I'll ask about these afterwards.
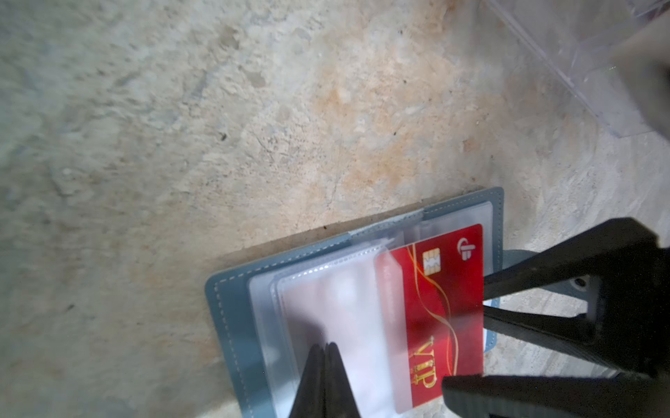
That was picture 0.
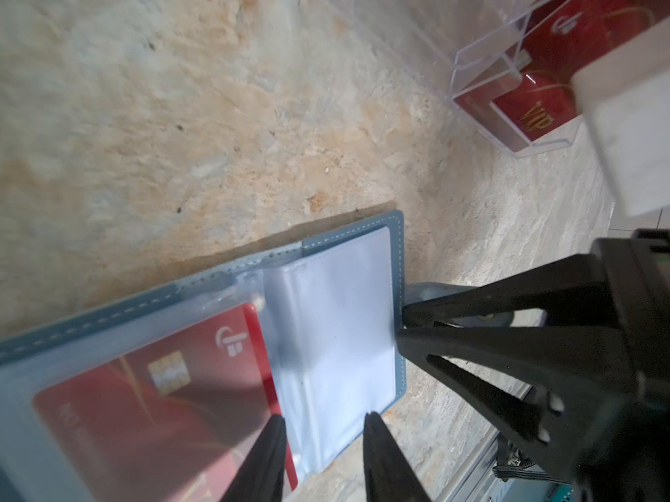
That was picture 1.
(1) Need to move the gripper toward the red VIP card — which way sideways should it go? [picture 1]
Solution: left
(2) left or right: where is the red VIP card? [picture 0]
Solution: right
